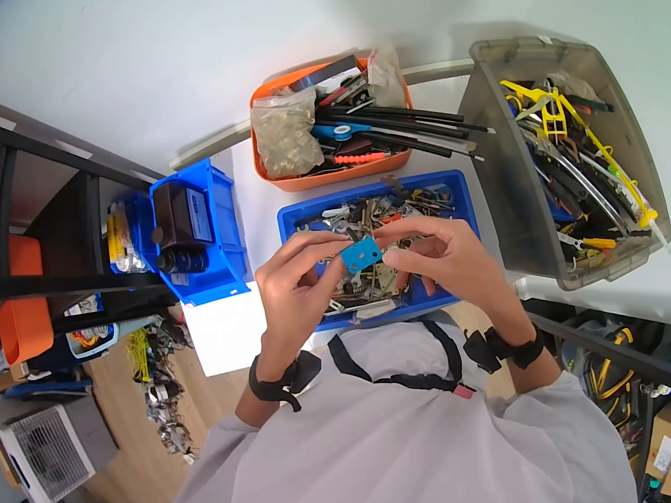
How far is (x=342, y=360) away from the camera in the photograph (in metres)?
0.510

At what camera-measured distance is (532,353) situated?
0.288m

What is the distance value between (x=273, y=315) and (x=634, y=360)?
805 millimetres

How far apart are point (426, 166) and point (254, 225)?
0.461 m

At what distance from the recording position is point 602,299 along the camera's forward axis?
66.7 cm

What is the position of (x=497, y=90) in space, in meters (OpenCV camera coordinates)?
(0.267, -0.285, 0.417)

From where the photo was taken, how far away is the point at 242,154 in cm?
79.0

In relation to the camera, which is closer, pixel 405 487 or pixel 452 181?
pixel 405 487

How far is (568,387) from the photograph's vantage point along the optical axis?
0.931 feet

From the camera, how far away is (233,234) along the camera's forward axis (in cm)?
75.7

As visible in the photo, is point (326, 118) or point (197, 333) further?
point (197, 333)

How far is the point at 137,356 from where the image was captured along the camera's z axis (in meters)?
1.548

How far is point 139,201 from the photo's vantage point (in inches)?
34.78

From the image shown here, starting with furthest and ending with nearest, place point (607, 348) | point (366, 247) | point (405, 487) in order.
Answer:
point (607, 348), point (366, 247), point (405, 487)

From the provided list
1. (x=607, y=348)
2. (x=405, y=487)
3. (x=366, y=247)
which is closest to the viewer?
(x=405, y=487)

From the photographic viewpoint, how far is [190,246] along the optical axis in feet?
2.281

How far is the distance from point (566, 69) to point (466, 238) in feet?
2.030

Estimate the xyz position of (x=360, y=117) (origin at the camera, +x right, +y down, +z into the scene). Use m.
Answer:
(0.048, -0.297, 0.629)

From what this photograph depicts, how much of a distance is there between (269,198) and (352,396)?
566 millimetres

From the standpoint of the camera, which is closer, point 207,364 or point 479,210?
point 479,210

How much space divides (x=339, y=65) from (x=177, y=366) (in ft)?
5.887

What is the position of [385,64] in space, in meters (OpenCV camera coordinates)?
(0.086, -0.374, 0.519)

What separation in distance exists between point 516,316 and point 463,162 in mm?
527
